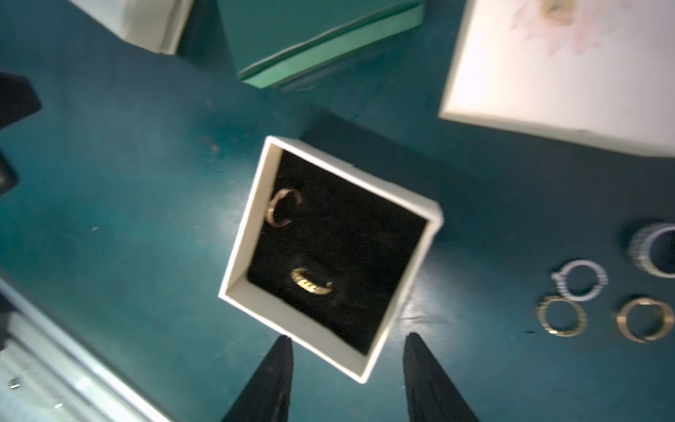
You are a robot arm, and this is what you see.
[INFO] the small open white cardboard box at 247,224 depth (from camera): 5.3 inches
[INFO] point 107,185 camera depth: 7.7 inches
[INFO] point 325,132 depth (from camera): 5.9 inches
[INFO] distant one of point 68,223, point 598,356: point 68,223
